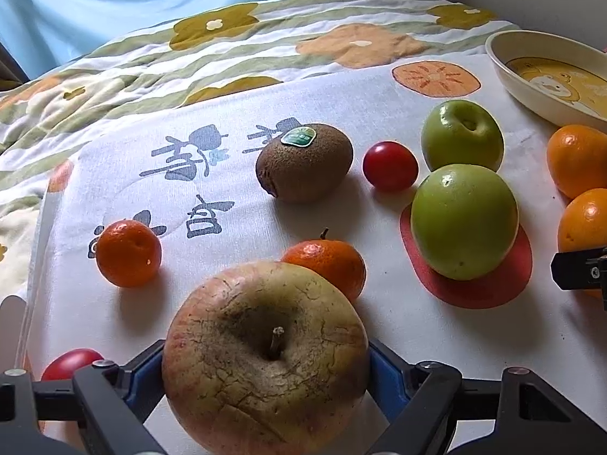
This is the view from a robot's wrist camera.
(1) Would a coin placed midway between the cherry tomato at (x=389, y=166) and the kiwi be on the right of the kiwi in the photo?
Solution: yes
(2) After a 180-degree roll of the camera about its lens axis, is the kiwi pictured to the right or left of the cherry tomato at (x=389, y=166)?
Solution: right
